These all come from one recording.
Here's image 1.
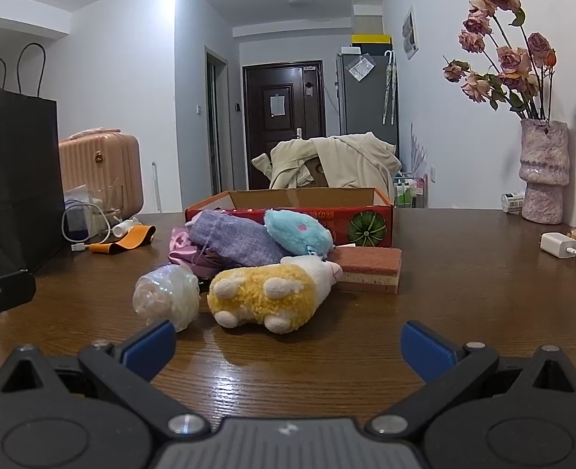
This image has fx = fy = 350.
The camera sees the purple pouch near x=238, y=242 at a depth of 38.9 cm.
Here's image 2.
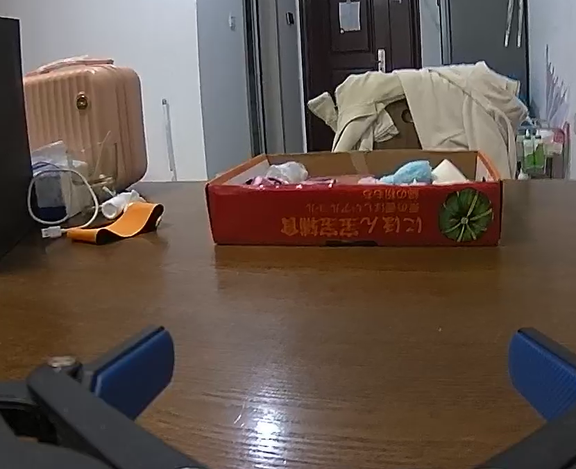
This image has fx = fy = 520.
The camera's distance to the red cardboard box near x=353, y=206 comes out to 53.6 cm.
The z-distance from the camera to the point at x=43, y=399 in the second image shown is 7.8 cm.
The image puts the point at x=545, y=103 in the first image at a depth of 59.2 cm.
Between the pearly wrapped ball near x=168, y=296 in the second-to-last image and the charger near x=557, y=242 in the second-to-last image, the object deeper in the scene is the charger.
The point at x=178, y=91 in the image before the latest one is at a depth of 281.1 cm.
